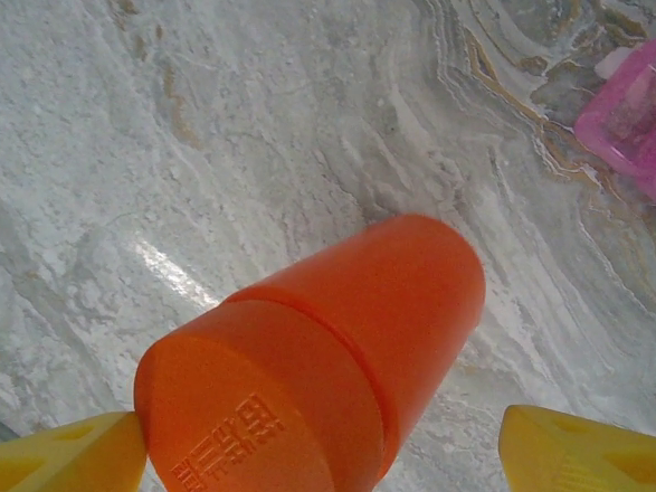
If someone blew on the pink cube near (x=635, y=113) from the side facing the middle of the photo, which way would it drift in the image, right or left?
1: left
2: right
Answer: 2
Which side edge of the frame is the pink cube near (x=635, y=113) closest to: right or left?
1: right
2: left
Answer: 1
